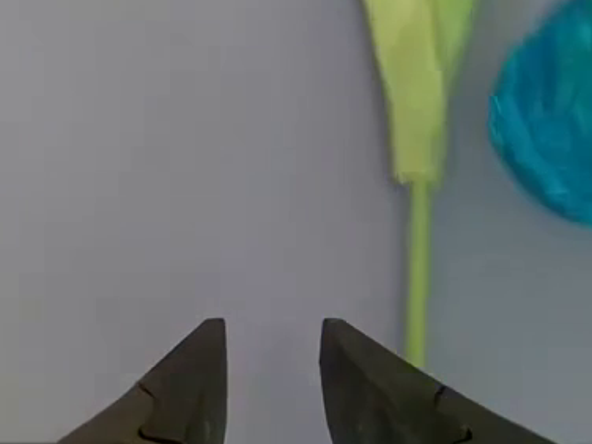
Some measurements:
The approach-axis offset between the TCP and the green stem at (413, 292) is 3.0 centimetres.
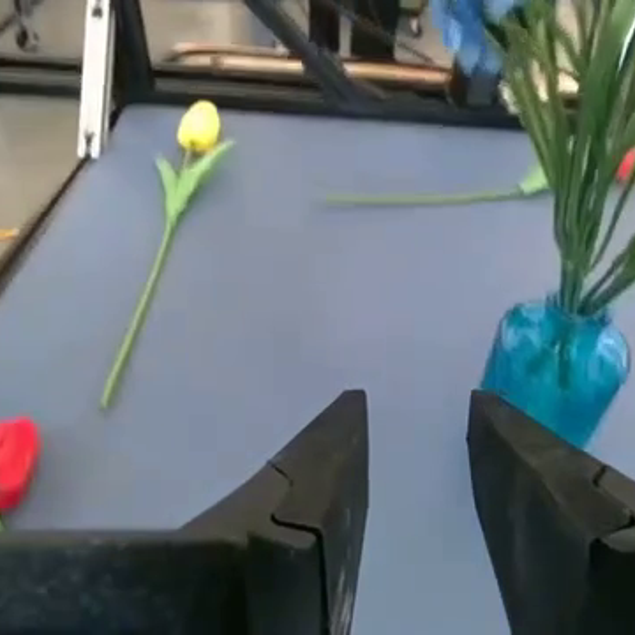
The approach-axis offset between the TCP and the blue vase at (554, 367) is 14.0 centimetres.
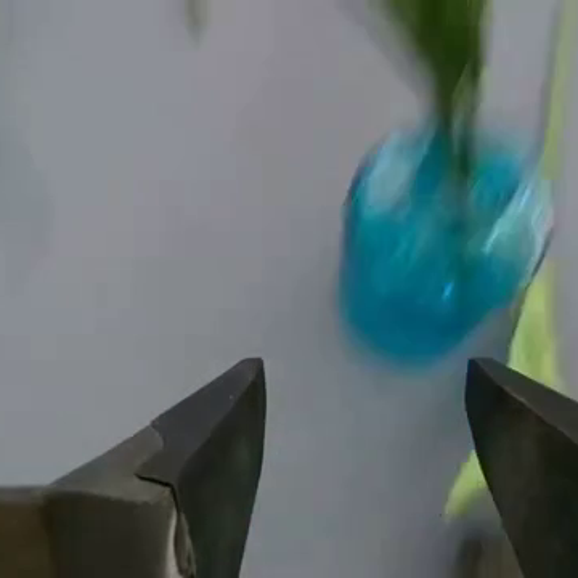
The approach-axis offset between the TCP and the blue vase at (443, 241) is 5.3 centimetres.
